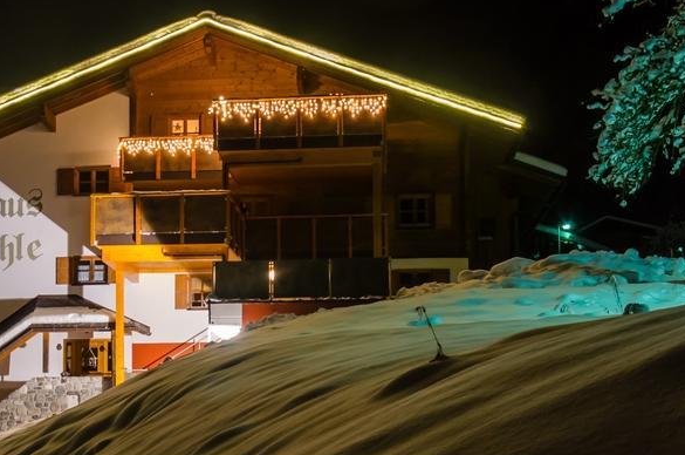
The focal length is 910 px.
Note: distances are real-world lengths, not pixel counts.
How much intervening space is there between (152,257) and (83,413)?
43.0 ft

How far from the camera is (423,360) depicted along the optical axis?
229 inches

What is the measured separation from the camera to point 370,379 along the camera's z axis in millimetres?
5623

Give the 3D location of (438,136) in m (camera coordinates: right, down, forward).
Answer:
(2.48, -2.40, 25.47)

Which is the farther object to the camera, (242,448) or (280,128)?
(280,128)

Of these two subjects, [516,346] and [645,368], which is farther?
[516,346]

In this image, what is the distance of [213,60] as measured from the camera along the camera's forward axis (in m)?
25.4

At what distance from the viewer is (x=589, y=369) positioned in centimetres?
367

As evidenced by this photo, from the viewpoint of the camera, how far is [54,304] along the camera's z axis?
76.7 ft

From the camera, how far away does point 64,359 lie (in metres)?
24.1

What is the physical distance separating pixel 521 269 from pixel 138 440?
28.1 ft

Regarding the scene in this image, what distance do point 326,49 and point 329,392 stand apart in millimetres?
19348

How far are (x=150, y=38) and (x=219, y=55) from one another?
6.91 feet

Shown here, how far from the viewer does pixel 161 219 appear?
22.4m

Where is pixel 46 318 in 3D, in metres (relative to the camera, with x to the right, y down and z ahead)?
(-7.83, 2.38, 23.09)

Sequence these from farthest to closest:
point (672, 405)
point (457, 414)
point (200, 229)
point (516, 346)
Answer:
point (200, 229)
point (516, 346)
point (457, 414)
point (672, 405)

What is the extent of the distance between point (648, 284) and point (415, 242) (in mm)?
12533

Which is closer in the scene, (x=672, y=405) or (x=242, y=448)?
(x=672, y=405)

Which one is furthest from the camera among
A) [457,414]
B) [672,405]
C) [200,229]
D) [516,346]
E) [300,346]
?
[200,229]

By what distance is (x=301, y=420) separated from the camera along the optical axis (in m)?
5.21

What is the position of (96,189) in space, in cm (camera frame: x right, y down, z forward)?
(-685, -110, 2477)

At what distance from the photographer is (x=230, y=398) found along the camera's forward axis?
6.94m

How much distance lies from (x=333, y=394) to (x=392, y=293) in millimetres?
18022
